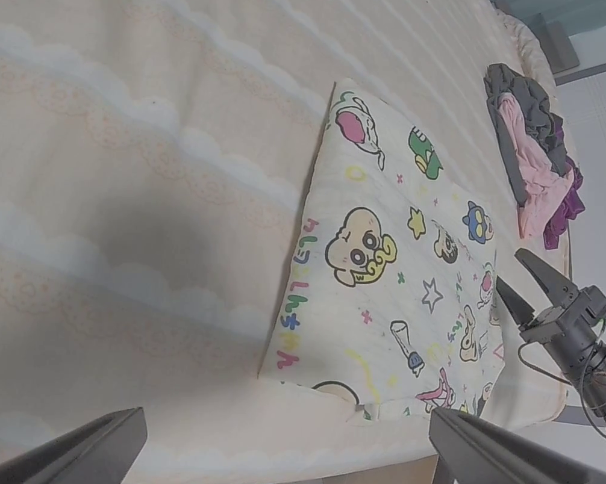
Depth check: which is nearer the camera, the point at (287, 115) or the point at (193, 159)? Tell me briefly.
=> Pretty sure it's the point at (193, 159).
Depth check: which is nearer the camera, the point at (271, 107) or the point at (96, 290)? Tell me briefly.
=> Pretty sure it's the point at (96, 290).
Depth check: which is nearer the camera, the point at (151, 199) or the point at (408, 314)? Tell me briefly.
=> Pretty sure it's the point at (151, 199).
Estimate, in the real 3D scene, the distance from the point at (287, 115) to the point at (193, 159). Report lengths in mm. Tell me briefly.
=> That's roughly 76 mm.
What depth would a depth sensor at the camera report for the point at (408, 135), in mm? Tell me briefly.
=> I'd estimate 232 mm.
Could you tell me how far apart the point at (271, 107) and the point at (408, 135) really are, in mm? Tell me briefly.
=> The distance is about 110 mm.
How far apart are the point at (408, 314) and the point at (96, 290) in real space, point to point, in mm? Tell me briefly.
=> ~168 mm
